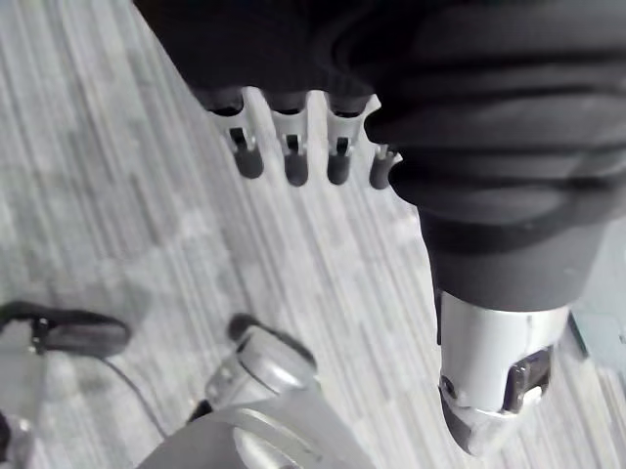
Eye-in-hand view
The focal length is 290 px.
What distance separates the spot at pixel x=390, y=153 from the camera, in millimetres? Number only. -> 176
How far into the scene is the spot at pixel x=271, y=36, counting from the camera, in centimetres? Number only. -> 7.2
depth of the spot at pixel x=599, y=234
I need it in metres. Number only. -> 0.085
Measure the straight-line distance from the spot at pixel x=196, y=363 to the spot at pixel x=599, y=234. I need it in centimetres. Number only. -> 63.6
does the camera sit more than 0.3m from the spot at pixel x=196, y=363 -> yes
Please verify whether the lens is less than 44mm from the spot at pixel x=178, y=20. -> no
